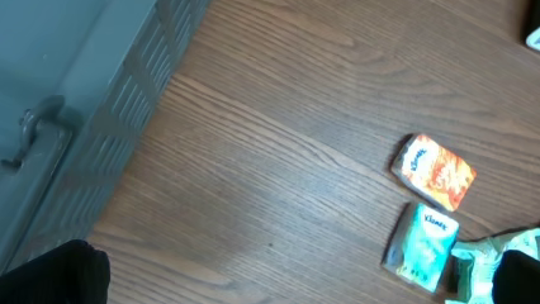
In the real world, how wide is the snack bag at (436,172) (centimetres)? 5.3 centimetres
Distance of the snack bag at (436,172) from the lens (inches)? 16.6 inches
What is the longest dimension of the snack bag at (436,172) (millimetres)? 76 millimetres
